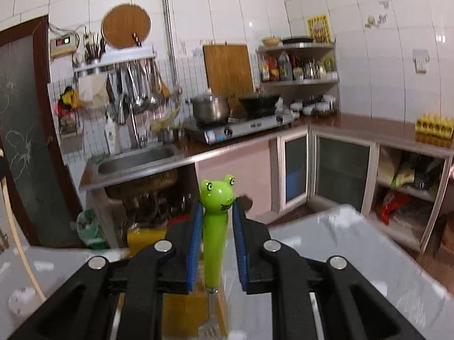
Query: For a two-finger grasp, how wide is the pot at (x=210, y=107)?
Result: 236 millimeters
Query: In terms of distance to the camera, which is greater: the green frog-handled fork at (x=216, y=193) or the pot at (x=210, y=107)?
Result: the pot
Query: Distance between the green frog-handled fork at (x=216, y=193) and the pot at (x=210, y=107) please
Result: 1255 millimeters
